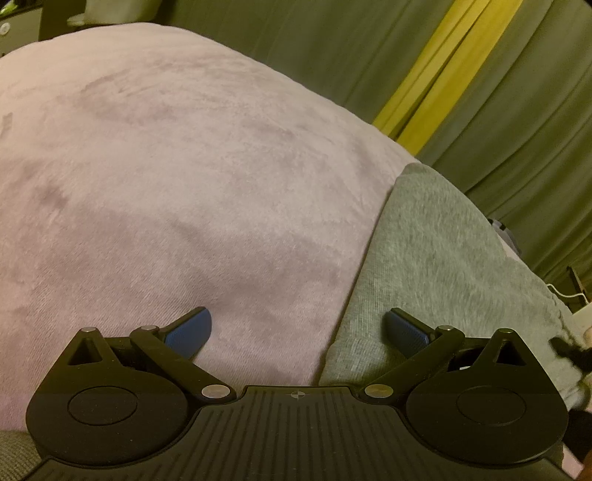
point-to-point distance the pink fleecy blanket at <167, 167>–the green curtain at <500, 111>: 1.115 metres
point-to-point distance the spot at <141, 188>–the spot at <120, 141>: 0.057 metres
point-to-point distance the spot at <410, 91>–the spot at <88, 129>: 0.985 metres
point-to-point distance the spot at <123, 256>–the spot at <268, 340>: 0.092 metres
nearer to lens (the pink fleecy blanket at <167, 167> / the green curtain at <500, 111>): the pink fleecy blanket
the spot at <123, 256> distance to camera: 0.128 metres
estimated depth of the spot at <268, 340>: 0.140 metres
